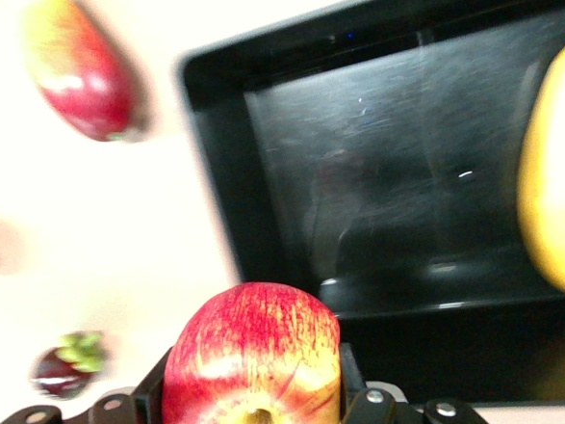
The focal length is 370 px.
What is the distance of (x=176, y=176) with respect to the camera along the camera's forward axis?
33.0 centimetres

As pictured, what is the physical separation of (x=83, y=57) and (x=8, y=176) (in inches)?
7.19

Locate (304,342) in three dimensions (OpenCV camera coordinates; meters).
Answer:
(0.008, 0.045, 0.129)

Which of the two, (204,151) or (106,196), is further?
(106,196)

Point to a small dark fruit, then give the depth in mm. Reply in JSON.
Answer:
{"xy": [66, 366], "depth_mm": 377}

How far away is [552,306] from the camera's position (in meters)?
0.285

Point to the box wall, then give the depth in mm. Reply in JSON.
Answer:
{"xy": [223, 206], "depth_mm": 230}

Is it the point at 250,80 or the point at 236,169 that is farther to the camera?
the point at 250,80

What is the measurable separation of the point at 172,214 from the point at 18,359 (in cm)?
30.9

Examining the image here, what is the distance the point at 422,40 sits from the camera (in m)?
0.257

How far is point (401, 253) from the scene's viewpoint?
1.006 feet

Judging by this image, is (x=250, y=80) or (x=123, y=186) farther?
(x=123, y=186)

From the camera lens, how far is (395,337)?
294 mm

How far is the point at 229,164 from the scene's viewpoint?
9.71 inches

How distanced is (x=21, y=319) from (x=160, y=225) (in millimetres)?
235

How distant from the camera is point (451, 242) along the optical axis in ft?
0.968

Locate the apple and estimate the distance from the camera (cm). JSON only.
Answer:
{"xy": [252, 365], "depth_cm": 12.1}

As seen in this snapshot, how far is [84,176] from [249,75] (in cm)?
19.1

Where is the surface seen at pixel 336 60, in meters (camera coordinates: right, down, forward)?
(0.039, -0.110, 0.272)

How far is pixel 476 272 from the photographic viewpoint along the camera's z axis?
0.298 m
